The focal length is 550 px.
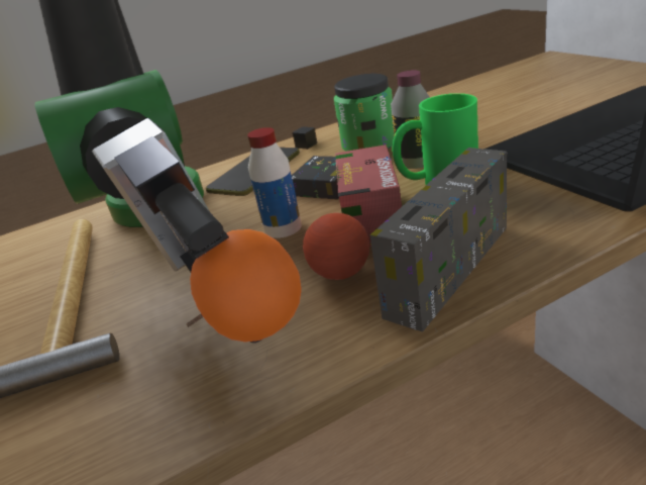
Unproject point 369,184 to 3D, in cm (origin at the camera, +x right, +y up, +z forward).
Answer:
(5.0, 6.1, 58.0)

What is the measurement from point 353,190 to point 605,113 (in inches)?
17.51

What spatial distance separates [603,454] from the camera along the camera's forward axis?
4.209 feet

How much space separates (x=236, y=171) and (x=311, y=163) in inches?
5.40

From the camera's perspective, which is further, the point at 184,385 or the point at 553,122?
the point at 553,122

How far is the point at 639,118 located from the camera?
747mm

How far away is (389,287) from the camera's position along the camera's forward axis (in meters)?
0.464

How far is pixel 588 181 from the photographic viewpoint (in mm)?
621

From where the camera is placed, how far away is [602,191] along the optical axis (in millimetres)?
596

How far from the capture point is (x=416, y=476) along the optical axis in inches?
51.73

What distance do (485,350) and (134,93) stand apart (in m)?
1.381

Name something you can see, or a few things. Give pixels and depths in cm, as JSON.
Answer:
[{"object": "mug", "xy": [440, 133], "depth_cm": 62.0}, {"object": "bottle", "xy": [273, 185], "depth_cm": 61.9}, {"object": "cube", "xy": [305, 137], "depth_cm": 88.3}, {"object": "box", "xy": [439, 237], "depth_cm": 45.7}]

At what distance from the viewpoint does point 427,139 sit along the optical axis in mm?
637

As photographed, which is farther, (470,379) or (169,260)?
(470,379)

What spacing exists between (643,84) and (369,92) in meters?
0.472

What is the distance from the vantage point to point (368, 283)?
0.542m

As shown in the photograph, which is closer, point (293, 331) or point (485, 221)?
point (293, 331)

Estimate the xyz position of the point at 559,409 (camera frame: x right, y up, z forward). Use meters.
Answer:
(0.609, -0.430, 1.410)
